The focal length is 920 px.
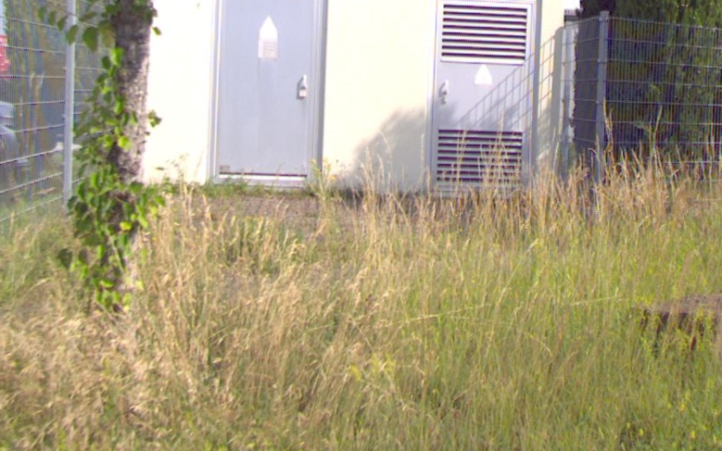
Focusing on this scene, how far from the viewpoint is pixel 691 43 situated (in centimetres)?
985

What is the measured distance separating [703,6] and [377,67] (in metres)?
3.77

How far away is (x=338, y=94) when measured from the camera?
1017 cm

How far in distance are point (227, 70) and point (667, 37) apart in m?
4.99

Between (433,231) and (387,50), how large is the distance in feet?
9.05

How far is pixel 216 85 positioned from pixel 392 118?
1980 millimetres

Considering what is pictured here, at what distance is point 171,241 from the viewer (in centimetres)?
698

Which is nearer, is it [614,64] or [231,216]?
[231,216]

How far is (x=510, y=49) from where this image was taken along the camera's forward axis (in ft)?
33.5

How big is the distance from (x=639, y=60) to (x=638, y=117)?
25.1 inches

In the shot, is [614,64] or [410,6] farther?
[614,64]

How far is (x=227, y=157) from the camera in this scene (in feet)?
33.7

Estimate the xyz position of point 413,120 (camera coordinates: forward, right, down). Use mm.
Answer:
(10287, 604, -1133)

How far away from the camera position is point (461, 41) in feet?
34.1

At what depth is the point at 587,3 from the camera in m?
11.8

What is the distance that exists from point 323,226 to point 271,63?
267 cm

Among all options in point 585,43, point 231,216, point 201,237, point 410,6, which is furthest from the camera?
point 410,6

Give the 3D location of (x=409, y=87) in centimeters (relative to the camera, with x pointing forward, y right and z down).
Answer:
(1020, 55, -149)

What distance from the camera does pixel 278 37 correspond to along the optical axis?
10.1m

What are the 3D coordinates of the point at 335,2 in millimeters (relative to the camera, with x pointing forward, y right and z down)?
(10038, -283, -2383)

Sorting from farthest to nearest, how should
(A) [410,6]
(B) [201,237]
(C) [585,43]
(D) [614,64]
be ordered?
(D) [614,64]
(A) [410,6]
(C) [585,43]
(B) [201,237]

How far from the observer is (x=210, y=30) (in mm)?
10032

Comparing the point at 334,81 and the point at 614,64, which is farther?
the point at 614,64
